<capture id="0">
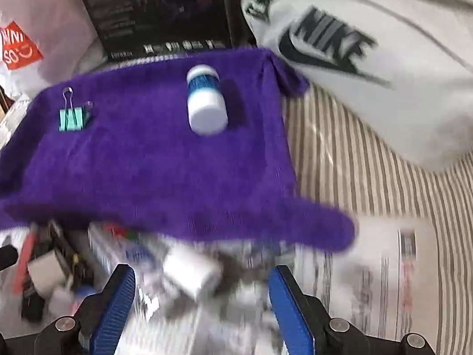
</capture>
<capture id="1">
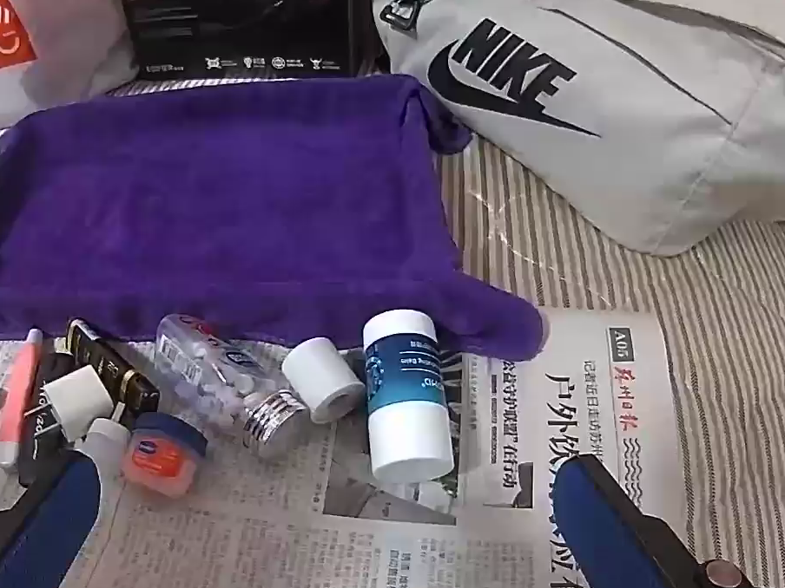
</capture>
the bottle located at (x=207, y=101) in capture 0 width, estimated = 0.034 metres.
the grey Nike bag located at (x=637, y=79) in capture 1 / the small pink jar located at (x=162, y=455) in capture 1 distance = 0.313 metres.
